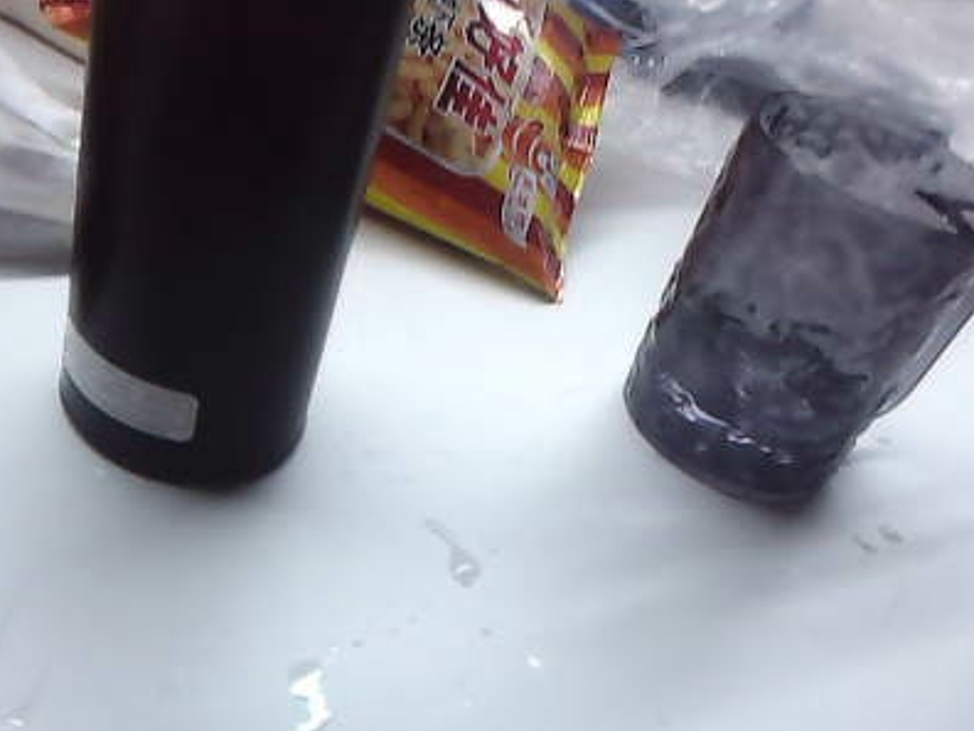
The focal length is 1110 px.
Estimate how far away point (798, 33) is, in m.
0.554
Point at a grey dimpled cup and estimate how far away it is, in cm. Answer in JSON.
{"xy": [852, 242], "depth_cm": 29.0}
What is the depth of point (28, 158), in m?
0.319
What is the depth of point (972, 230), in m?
0.322
